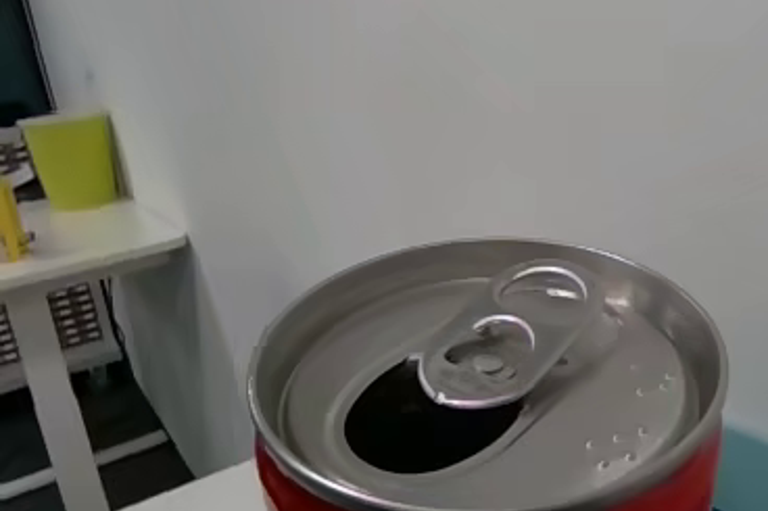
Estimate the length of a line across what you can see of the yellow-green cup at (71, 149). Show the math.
Physical size: about 22.1 cm
Edges: (64, 118), (84, 209)
Size in pixels = sqrt((84 - 64)^2 + (209 - 118)^2) = 93 px
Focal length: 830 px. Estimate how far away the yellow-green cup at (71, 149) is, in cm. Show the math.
Distance = focal length * physical size / size in pixels = 830 * 22.1 / 93 = 197.2 cm
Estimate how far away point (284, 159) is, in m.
0.934
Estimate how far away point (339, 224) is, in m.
0.854
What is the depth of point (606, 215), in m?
0.494
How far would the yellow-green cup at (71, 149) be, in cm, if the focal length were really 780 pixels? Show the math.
Distance = focal length * physical size / size in pixels = 780 * 22.1 / 93 = 185.4 cm
